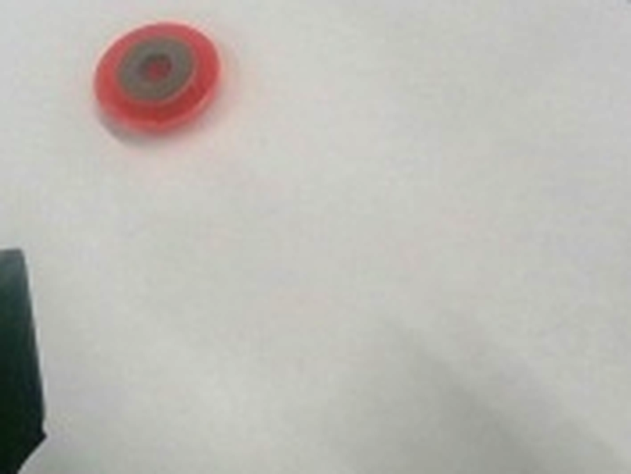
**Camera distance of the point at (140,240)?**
That's 16.9 cm.

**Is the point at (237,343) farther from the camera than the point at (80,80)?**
No.

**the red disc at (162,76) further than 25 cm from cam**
No.

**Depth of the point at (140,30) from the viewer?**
18.4 cm or so.

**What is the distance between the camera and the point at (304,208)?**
It's 16.8 cm away.

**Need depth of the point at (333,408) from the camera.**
The camera is 15.0 cm from the point at (333,408).

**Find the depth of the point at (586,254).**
It's roughly 15.7 cm from the lens.

